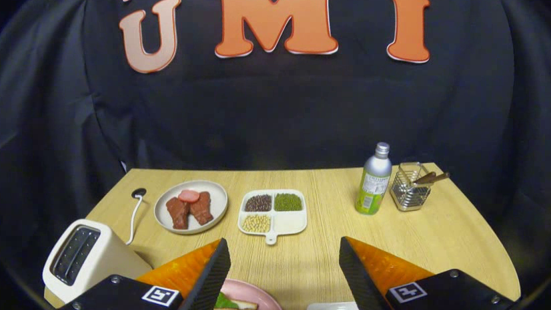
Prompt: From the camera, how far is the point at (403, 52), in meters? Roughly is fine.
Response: 0.50 m.

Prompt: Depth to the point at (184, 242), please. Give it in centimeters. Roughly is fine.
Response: 41 cm.

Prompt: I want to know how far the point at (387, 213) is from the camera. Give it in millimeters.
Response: 462 mm.

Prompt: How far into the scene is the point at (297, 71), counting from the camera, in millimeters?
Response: 597 mm.

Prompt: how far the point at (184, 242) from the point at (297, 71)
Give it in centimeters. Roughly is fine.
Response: 59 cm.

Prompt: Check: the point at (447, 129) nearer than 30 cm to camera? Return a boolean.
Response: False

